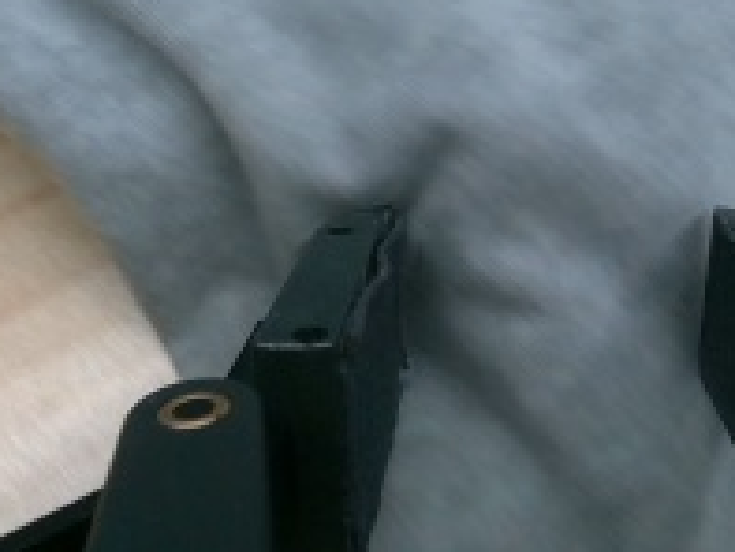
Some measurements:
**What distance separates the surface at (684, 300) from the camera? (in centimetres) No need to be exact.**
About 10 centimetres.

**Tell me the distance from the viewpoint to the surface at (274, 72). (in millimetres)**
103 millimetres, roughly.

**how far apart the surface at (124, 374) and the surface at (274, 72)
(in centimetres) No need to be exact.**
Best guess: 5 centimetres.

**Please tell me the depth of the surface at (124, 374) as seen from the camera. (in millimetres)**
Somewhere near 116 millimetres.

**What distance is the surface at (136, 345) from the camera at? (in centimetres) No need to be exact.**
11 centimetres.

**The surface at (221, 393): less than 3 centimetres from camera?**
No

